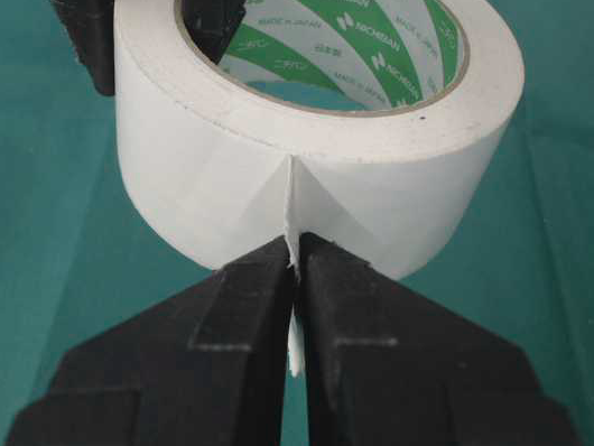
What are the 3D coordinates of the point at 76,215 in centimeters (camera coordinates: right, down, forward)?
(-12.5, -0.4, 41.5)

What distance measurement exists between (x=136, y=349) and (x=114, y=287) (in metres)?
0.304

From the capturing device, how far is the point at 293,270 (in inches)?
5.42

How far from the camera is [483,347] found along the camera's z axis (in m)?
0.088

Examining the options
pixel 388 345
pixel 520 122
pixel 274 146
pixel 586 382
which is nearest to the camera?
pixel 388 345

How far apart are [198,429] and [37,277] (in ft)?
1.090

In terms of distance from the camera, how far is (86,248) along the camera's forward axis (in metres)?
0.400

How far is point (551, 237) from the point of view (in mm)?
419

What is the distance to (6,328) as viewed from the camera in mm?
363

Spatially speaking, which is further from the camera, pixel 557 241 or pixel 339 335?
pixel 557 241

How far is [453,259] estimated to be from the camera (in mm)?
408

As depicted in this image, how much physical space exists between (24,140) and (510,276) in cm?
30.2

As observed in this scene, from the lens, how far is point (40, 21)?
53.4cm

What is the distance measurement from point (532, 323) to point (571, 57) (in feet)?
0.883

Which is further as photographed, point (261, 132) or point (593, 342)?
point (593, 342)

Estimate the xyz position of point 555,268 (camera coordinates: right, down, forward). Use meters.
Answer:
(0.142, 0.025, 0.401)

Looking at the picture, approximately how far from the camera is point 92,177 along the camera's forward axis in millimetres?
436
